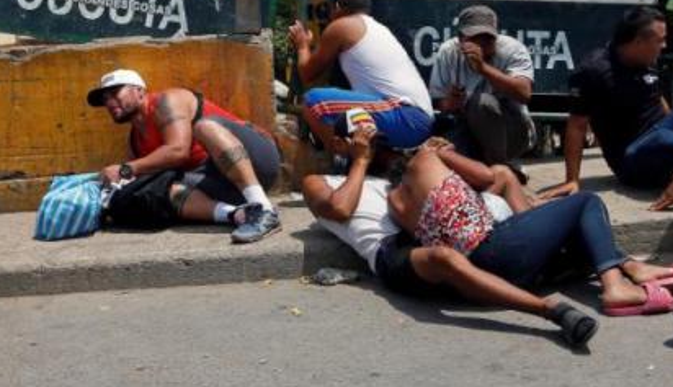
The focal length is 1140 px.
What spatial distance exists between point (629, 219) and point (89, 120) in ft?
9.67

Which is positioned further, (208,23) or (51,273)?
(208,23)

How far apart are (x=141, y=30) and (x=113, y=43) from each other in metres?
0.56

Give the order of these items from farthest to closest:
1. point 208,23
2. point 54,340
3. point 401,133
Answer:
point 208,23 → point 401,133 → point 54,340

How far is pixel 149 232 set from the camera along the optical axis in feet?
18.6

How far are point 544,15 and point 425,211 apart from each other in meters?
2.85

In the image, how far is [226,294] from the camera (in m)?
5.12

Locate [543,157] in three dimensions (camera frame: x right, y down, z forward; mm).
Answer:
(1422, -248, 7803)

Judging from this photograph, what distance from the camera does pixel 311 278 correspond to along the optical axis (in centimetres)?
531

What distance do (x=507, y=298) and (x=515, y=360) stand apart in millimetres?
369

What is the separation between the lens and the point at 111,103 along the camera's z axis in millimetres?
5729

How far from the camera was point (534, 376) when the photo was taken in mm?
4012

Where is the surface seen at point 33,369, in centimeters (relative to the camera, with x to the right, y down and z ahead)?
(-112, 65, 422)

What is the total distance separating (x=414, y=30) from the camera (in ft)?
22.8

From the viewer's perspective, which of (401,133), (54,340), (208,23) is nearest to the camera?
(54,340)

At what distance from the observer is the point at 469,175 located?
5090 millimetres

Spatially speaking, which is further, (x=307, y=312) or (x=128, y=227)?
(x=128, y=227)

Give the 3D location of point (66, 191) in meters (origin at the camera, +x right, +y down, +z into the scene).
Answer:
(-1.36, -0.01, 5.71)

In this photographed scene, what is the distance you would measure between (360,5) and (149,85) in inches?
48.8

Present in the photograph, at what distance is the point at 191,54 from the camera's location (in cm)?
625

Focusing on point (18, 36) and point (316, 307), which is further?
point (18, 36)

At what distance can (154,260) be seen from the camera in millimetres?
5200

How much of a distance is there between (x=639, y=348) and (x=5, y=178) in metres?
3.67
